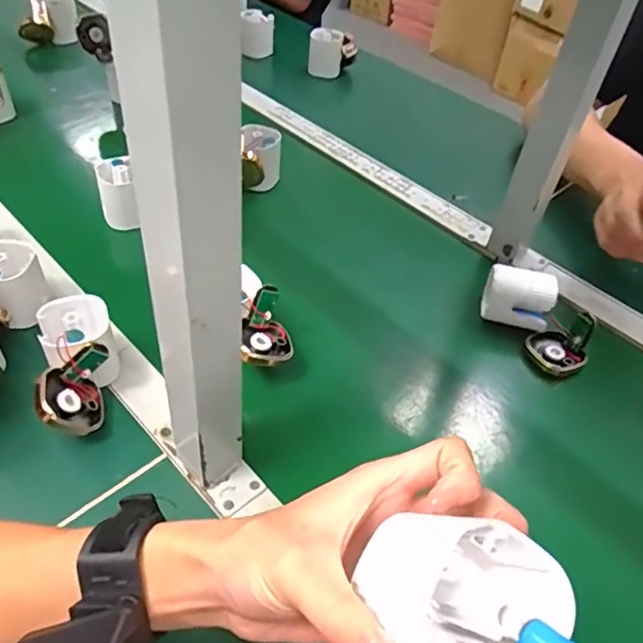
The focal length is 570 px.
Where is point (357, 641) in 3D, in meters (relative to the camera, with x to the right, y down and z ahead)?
(0.013, 0.112, 0.199)

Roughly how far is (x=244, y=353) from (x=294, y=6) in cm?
123.5

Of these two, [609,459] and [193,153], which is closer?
[193,153]

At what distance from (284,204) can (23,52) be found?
2.288ft

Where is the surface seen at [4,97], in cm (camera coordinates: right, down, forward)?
(-44.1, -31.2, 79.3)

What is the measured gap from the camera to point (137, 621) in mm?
249

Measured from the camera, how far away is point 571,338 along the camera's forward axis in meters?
0.58

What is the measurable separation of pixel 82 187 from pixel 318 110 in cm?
44.8

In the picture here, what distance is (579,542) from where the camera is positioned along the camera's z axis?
0.64 metres

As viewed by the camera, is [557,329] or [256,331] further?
[557,329]

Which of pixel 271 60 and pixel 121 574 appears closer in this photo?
pixel 121 574

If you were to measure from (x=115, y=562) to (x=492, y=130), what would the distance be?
0.81 metres

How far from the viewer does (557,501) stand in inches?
25.95

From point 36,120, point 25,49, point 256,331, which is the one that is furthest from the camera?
point 25,49

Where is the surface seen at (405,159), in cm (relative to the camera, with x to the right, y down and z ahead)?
(14.4, -27.7, 97.4)

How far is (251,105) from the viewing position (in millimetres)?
907

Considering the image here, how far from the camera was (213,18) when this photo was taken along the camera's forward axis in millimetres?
215

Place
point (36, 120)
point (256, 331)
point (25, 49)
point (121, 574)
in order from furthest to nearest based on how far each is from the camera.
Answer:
1. point (25, 49)
2. point (36, 120)
3. point (256, 331)
4. point (121, 574)

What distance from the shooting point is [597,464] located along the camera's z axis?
644 mm

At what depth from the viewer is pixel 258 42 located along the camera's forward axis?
41.39 inches

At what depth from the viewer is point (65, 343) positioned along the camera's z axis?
452 mm

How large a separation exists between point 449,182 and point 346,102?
0.26m

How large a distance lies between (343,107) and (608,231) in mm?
582
